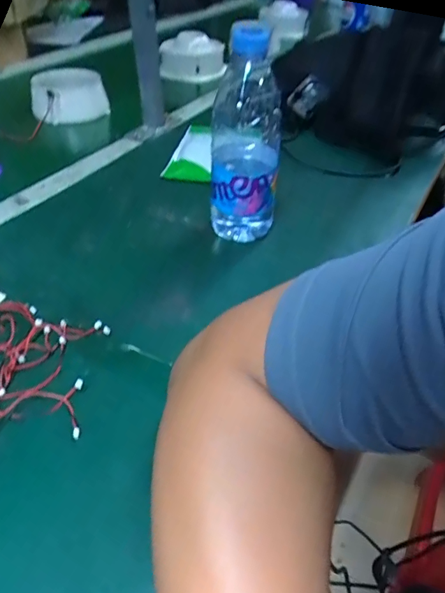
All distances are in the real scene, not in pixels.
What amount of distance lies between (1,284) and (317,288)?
0.323 meters

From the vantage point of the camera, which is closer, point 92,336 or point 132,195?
point 92,336

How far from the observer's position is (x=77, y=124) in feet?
2.434

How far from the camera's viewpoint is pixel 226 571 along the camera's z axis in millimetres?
195

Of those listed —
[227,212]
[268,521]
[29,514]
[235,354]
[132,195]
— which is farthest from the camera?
[132,195]

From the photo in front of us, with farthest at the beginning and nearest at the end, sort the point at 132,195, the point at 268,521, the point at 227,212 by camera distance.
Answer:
the point at 132,195 → the point at 227,212 → the point at 268,521

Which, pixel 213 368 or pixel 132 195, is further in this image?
pixel 132 195

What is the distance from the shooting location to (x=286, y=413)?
0.751 feet

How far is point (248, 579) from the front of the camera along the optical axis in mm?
195

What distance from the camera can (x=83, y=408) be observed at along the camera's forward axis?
32.7cm

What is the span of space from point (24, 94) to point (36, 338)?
59.3 centimetres

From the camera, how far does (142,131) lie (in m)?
0.685

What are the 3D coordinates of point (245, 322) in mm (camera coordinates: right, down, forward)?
(13, 15, 258)

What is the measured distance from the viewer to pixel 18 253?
1.535 feet

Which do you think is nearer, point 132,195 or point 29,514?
point 29,514

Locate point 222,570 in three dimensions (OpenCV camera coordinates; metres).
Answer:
(0.000, 0.118, 0.195)

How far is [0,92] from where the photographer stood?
2.705ft

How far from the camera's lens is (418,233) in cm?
22.1

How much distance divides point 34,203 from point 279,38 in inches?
33.91

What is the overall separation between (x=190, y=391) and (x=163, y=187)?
0.369 meters

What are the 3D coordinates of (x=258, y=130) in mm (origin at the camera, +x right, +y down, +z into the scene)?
(35, -161, 437)

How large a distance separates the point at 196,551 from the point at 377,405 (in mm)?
104

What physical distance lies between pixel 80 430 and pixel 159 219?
275 mm
